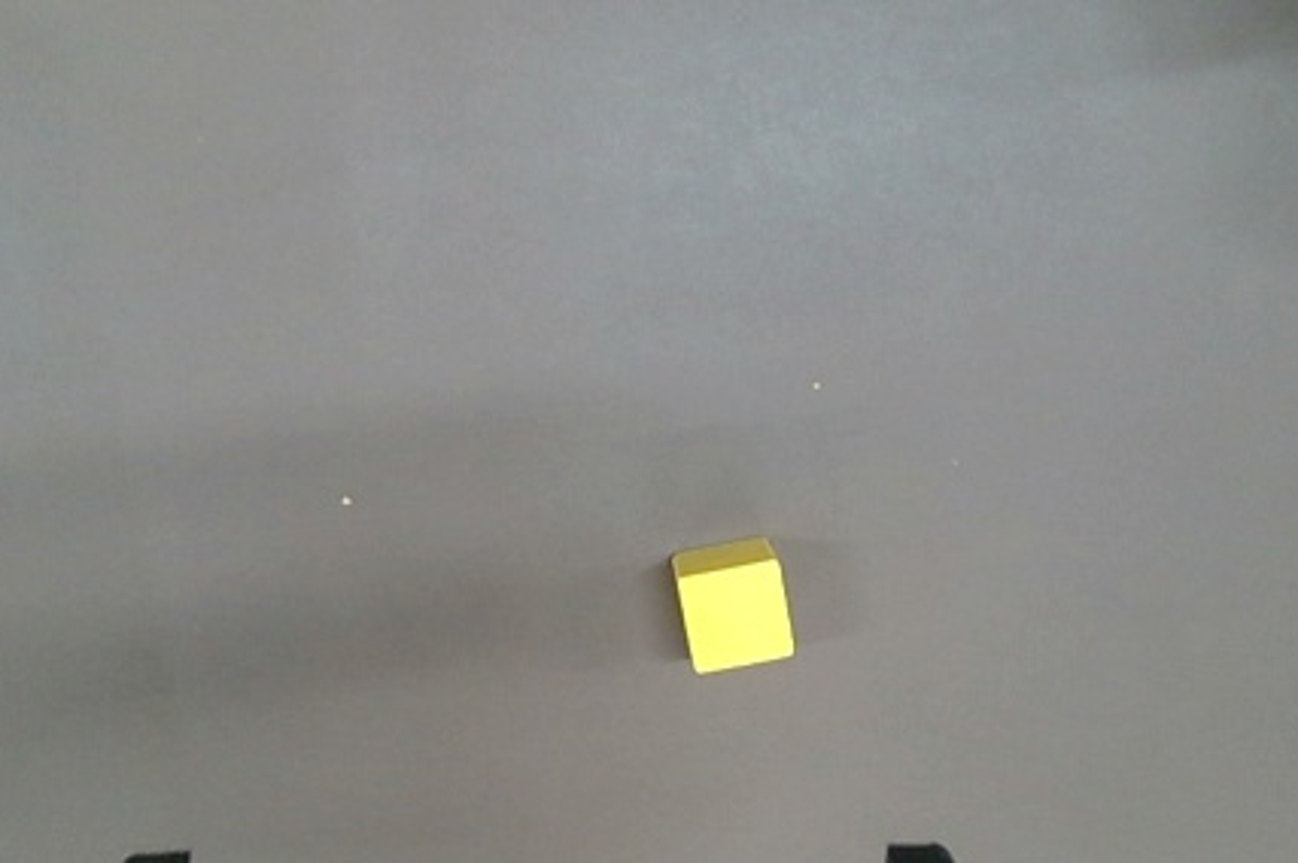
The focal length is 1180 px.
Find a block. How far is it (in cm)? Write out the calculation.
Location: (734, 609)
Edges: (678, 616), (786, 594)
Size in pixels = sqrt((786 - 678)^2 + (616 - 594)^2) = 110 px
Actual size ≈ 5.2 cm
Depth = focal length * actual size / size in pixels = 1180 * 5.2 / 110 = 55.8 cm
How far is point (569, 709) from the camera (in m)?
0.628
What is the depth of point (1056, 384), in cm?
59.7
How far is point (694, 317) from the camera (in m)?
0.592
